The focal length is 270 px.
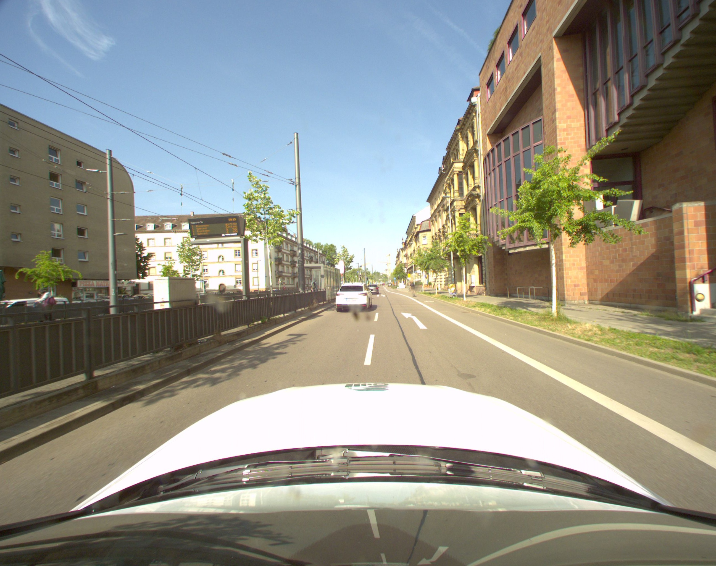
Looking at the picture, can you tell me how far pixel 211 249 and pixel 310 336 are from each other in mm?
61628

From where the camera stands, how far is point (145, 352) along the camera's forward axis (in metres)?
4.49

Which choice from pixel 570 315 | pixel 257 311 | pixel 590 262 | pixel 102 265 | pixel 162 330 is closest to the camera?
pixel 162 330

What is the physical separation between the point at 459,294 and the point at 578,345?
20716 millimetres

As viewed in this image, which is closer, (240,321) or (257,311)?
(240,321)

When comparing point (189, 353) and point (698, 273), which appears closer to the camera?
point (189, 353)

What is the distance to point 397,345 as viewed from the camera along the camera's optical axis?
6.66 meters

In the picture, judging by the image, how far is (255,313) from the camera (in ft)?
27.7

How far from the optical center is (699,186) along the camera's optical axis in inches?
406

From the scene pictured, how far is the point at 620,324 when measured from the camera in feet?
24.9

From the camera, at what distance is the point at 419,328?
8.98 meters

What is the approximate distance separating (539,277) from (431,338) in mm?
13158

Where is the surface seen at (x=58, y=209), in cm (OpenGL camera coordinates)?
(-3336, 776, -2933)

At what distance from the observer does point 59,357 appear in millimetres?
3348

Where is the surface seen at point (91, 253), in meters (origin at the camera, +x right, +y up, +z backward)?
(-32.74, 3.36, -32.30)

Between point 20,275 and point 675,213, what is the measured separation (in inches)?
1873

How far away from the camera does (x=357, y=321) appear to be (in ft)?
35.7

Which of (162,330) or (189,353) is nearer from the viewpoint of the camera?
(162,330)

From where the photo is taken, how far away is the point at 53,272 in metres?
23.7

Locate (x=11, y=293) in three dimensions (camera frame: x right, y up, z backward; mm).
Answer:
(-34328, -1204, -26152)

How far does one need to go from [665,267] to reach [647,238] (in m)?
1.19

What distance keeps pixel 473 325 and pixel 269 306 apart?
7284 mm

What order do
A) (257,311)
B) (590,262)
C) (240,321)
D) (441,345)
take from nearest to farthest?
(441,345)
(240,321)
(257,311)
(590,262)
